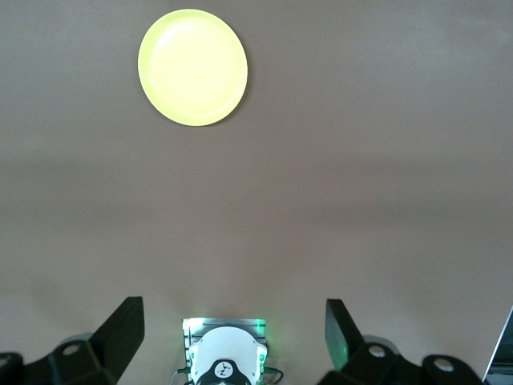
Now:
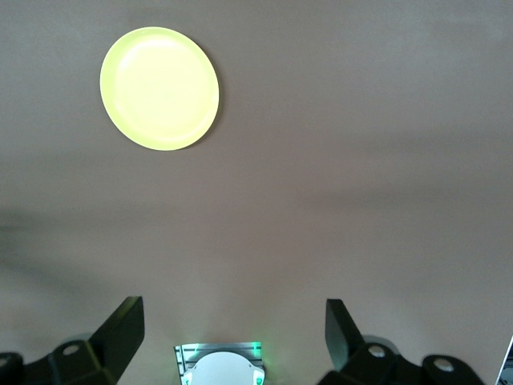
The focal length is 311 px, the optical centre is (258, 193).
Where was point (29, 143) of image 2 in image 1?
[64, 112]
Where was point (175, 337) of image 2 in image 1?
[183, 310]
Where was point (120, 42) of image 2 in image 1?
[160, 21]
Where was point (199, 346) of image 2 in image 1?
[205, 320]
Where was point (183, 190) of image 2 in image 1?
[205, 165]
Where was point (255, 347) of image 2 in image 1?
[259, 325]
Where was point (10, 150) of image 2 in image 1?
[46, 117]
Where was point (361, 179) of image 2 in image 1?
[372, 165]
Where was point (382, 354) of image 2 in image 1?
on the gripper
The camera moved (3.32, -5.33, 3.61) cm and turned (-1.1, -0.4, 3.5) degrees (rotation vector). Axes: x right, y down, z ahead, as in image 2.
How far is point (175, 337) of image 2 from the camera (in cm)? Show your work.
Match in image 1: (183, 310)
Lens distortion: small
Corrected for the turn = (183, 310) rotated by (1.1, 0.4, -3.5) degrees = (193, 307)
Disparity in y = 307 - 337 = -30 px
Pixels from centre = 307 - 193 = 114 px
Depth = (focal length * move down - pixels from centre * move ahead) / disparity = (311 * (-5.33) - 114 * 3.61) / (-30) = (-1657.63 - 411.54) / (-30) = -2069.17 / (-30) = 69.0 cm
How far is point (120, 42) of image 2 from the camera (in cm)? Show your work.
Match in image 1: (160, 21)
Lens distortion: small
Corrected for the turn = (160, 21) rotated by (1.1, 0.4, -3.5) degrees = (151, 20)
Disparity in x = 151 - 120 = 31 px
Pixels from centre = 151 - 258 = -107 px
Depth = (focal length * move right - pixels from centre * move ahead) / disparity = (311 * 3.32 - (-107) * 3.61) / 31 = (1032.52 - (-386.27)) / 31 = 1418.79 / 31 = 45.8 cm
